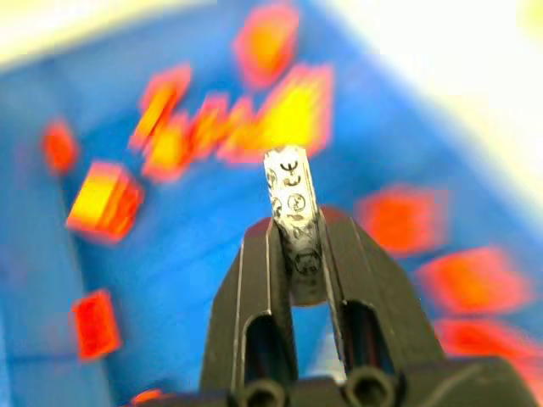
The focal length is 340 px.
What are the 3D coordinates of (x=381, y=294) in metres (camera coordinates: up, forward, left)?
(-0.017, 0.063, -0.022)

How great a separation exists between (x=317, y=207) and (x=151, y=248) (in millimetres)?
147

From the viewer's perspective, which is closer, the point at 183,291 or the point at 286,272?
the point at 286,272

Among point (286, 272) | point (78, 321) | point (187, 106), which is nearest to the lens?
point (286, 272)

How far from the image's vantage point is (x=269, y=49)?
243 millimetres

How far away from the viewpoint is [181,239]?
211 millimetres

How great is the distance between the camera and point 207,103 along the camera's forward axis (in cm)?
24.8

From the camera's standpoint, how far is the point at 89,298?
0.19 m

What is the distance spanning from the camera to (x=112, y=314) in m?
0.19

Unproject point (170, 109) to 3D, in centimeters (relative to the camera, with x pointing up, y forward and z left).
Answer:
(6.9, 24.6, 7.1)

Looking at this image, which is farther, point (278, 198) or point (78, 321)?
point (78, 321)

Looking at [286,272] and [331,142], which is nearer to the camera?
[286,272]

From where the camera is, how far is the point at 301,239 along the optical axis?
0.09 metres

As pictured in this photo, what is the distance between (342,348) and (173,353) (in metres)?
0.14

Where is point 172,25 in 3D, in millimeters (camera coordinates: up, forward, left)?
(125, 233, 67)

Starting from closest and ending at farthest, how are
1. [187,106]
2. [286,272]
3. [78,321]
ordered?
[286,272]
[78,321]
[187,106]

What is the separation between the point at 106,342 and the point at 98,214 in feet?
0.24

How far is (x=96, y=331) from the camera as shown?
183 millimetres

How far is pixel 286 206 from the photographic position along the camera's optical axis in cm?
9.3

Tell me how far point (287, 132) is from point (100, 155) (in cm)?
13.6

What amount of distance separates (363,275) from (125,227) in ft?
0.61

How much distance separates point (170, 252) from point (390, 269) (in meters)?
0.17

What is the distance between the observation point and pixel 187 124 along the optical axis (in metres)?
0.24
